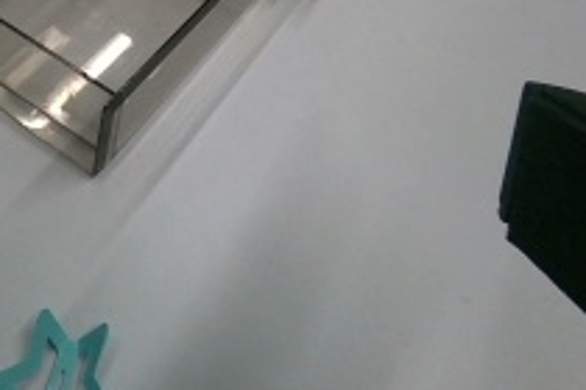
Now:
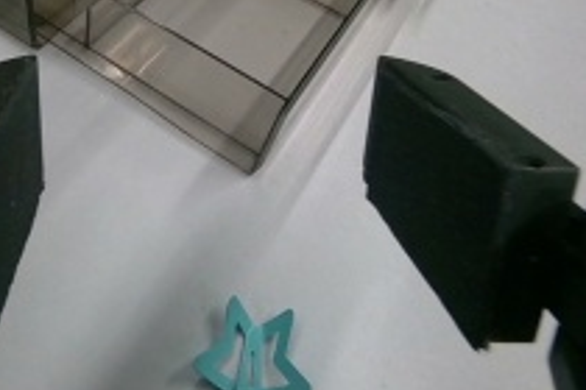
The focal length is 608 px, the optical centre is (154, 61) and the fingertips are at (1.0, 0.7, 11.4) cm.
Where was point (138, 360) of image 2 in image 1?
out of view
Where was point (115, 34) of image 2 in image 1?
out of view
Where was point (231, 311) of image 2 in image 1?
[41, 324]
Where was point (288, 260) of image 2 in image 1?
[120, 269]
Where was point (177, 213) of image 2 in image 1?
[7, 217]
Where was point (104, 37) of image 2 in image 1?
out of view
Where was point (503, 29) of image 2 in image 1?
[392, 23]
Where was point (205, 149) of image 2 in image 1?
[49, 148]
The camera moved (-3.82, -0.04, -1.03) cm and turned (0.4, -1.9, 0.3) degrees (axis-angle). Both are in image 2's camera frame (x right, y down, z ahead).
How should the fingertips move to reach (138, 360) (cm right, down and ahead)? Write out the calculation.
In image 1: out of view, so can't triangulate
Depth ~ 13.9 cm
Right of the camera = (x - centre x) * depth / focal length = (138 - 154) * 13.9 / 608 = -0.4 cm
Down from the camera = (y - centre y) * depth / focal length = (360 - 61) * 13.9 / 608 = 6.8 cm
From the fingertips = (right, down, depth) - fingertips = (-0.4, 6.8, 13.9) - (1.0, 0.7, 11.4) = (-1.4, 6.1, 2.5) cm
Would closing now pinch that exact spot? no
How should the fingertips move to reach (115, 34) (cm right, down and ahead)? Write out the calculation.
In image 1: out of view, so can't triangulate
Depth ~ 18.0 cm
Right of the camera = (x - centre x) * depth / focal length = (115 - 154) * 18.0 / 608 = -1.2 cm
Down from the camera = (y - centre y) * depth / focal length = (34 - 61) * 18.0 / 608 = -0.8 cm
From the fingertips = (right, down, depth) - fingertips = (-1.2, -0.8, 18.0) - (1.0, 0.7, 11.4) = (-2.2, -1.5, 6.6) cm
Would closing now pinch that exact spot? no
